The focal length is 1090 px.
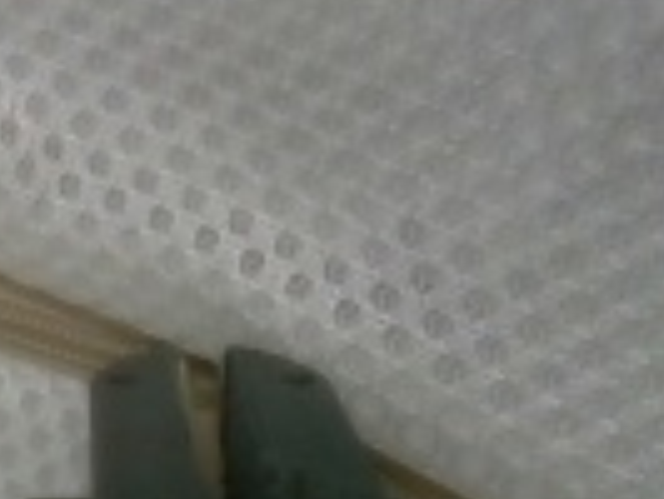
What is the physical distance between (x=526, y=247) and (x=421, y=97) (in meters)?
0.02

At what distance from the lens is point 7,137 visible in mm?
98

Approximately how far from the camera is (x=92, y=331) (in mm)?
101

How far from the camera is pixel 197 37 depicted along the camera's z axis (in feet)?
0.33

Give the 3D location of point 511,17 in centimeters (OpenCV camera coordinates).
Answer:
(1.6, -2.2, 11.4)

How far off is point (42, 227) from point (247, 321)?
21 millimetres

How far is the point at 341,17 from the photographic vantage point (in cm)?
11.5

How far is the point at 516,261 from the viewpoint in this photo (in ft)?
0.34

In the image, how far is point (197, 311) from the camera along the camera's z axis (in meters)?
0.10

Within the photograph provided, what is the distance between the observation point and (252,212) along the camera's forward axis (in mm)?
100

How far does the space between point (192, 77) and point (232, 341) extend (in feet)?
0.08

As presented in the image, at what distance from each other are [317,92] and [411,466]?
36 millimetres

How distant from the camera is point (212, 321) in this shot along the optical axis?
0.10 metres

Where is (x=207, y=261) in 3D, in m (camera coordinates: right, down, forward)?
(-0.012, 0.001, 0.101)

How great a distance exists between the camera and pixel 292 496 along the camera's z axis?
0.07 m

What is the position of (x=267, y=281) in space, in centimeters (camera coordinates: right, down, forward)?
(-0.6, 0.3, 10.1)

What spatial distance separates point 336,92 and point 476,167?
0.049 feet

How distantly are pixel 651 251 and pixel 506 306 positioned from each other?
0.03 meters
